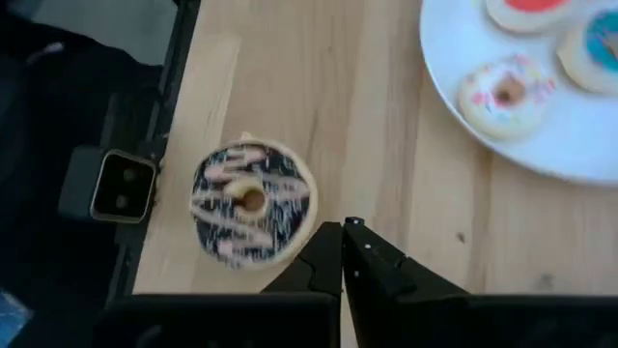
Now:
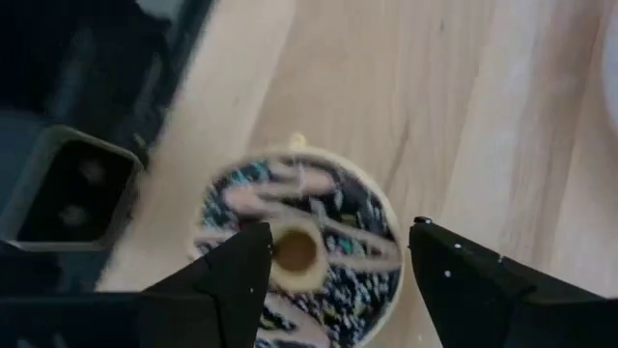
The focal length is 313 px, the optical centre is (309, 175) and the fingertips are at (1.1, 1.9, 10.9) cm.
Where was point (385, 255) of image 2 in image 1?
[297, 188]
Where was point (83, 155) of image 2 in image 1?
[122, 167]
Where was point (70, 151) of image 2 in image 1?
[112, 162]
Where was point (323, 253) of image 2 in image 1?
[264, 194]
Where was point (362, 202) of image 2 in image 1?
[281, 161]
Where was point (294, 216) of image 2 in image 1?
[245, 176]
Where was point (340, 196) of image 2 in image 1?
[268, 160]
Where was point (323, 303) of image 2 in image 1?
[266, 222]
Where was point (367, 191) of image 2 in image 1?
[283, 155]
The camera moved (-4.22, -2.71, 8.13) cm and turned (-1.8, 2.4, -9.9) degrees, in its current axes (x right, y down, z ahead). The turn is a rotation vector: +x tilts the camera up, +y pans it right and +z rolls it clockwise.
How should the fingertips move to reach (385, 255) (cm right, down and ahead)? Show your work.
Same point in image 1: (297, 188)
Lens distortion: small
Corrected for the turn = (297, 188) rotated by (1.8, -2.4, 9.9) degrees = (283, 175)
Disparity in x = 283 - 385 = -102 px
Pixels from centre = 283 - 309 = -26 px
Depth = (focal length · move right - pixels from centre · move ahead) / disparity = (313 · (-4.22) - (-26) · 8.13) / (-102) = (-1320.86 - (-211.38)) / (-102) = -1109.48 / (-102) = 10.9 cm
Right of the camera = (x - centre x) · depth / focal length = (385 - 309) · 10.9 / 313 = 2.6 cm
Down from the camera = (y - centre y) · depth / focal length = (255 - 175) · 10.9 / 313 = 2.8 cm
Offset = (right, down, depth) - fingertips = (2.6, 2.8, 10.9) - (1.1, 1.9, 10.9) = (1.5, 0.9, 0.0) cm
Is that point where the fingertips would close? yes
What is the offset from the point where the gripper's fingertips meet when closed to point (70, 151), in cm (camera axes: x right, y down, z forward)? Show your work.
Same point in image 1: (112, 162)
Lens distortion: small
Corrected for the turn = (112, 162) rotated by (1.8, -2.4, 9.9) degrees = (99, 116)
Disparity in y = 116 - 151 = -35 px
Pixels from centre = 116 - 175 = -59 px
Depth = (focal length · move down - pixels from centre · move ahead) / disparity = (313 · (-2.71) - (-59) · 8.13) / (-35) = (-848.23 - (-479.67)) / (-35) = -368.56 / (-35) = 10.5 cm
Right of the camera ≈ -8.2 cm
Down from the camera ≈ -0.8 cm
Offset = (right, down, depth) - fingertips = (-8.2, -0.8, 10.5) - (1.1, 1.9, 10.9) = (-9.3, -2.7, -0.4) cm
Is that point where the fingertips would close? no
